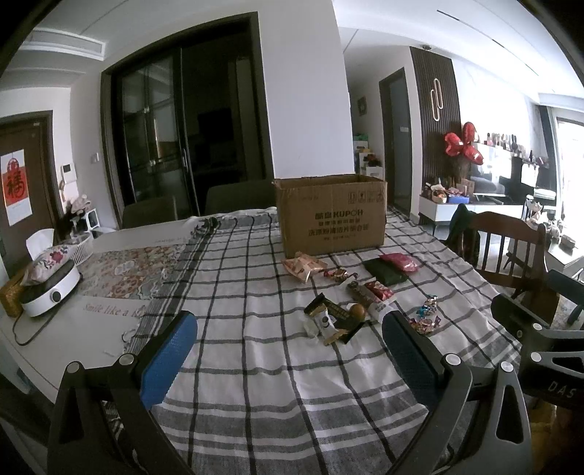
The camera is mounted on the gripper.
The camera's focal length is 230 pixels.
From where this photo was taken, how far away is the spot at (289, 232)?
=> It's 44.6 cm away.
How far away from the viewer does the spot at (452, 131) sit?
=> Roughly 192.7 cm from the viewpoint.
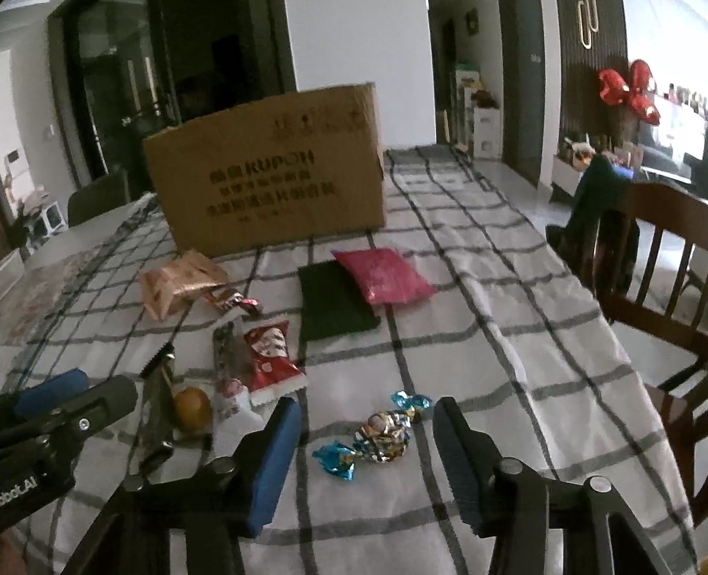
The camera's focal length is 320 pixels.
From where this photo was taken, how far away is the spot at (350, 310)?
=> It's 21.6 cm away.
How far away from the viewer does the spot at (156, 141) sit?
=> Roughly 24.4 cm from the viewpoint.
